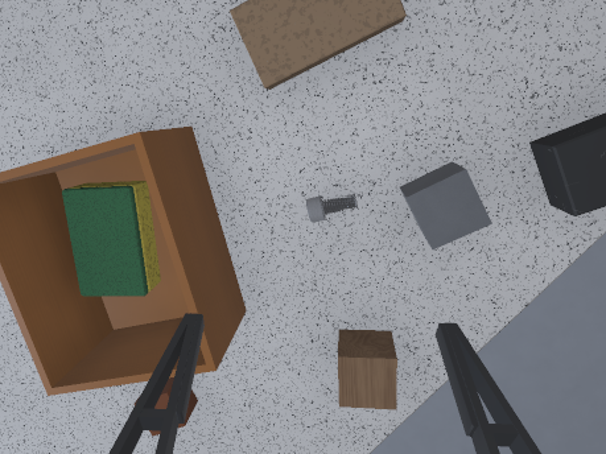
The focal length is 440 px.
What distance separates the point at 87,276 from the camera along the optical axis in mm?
337

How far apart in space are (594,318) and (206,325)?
1.011 meters

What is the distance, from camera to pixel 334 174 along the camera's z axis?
33.2 cm

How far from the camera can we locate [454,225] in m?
0.293

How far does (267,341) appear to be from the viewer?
37.4cm

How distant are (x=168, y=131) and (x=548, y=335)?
1022mm

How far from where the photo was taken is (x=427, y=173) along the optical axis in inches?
12.82

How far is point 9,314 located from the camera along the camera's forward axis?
39.4cm

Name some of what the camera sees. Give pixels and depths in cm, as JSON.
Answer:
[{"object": "bolt", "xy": [328, 206], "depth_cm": 32.5}, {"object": "sponge", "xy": [112, 238], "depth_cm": 32.6}, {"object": "bin", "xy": [48, 276], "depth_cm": 31.8}, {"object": "box", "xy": [312, 25], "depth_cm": 28.5}, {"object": "block", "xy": [445, 205], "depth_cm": 29.0}]

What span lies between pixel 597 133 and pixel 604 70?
0.185 feet

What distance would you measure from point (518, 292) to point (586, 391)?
3.004 ft

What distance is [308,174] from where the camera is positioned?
1.096 feet

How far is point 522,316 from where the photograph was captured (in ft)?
3.343

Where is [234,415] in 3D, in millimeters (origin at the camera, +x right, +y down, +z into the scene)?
(-63, 171, 397)

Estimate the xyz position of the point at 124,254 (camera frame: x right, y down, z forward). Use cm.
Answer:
(-13.7, 2.1, 32.8)
